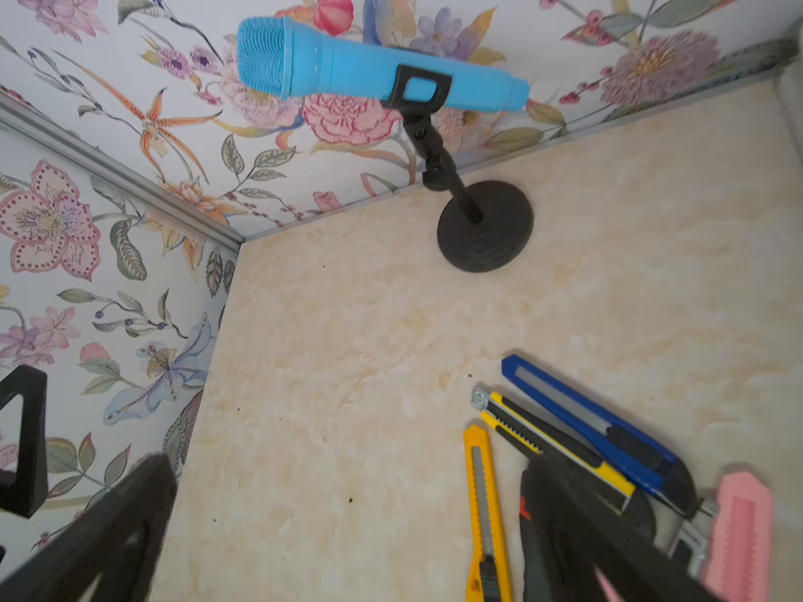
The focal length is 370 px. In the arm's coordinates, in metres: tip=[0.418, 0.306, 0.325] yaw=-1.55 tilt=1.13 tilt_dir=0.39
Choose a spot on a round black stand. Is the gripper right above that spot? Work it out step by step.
Round black stand: pixel (481, 247)
Spot straight below the gripper: (574, 505)
Gap right in the picture ≈ -0.024 m
Gap up in the picture ≈ 0.242 m
Picture right, in the arm's axes = (cos(yaw), sin(yaw)) = (cos(-1.55), sin(-1.55)) = (0.021, -1.000)
Picture up, in the arm's axes = (-sin(yaw), cos(yaw)) = (1.000, 0.021)
Move = gap right · picture right + gap up · picture up = -0.024 · (0.021, -1.000) + 0.242 · (1.000, 0.021) = (0.241, 0.029) m
New position = tip + move = (0.418, 0.306) + (0.241, 0.029) = (0.659, 0.335) m
Distance to move = √(0.241² + 0.029²) = 0.243 m
Lined up (within 0.02 m)? 0.243 ≥ 0.02, so no
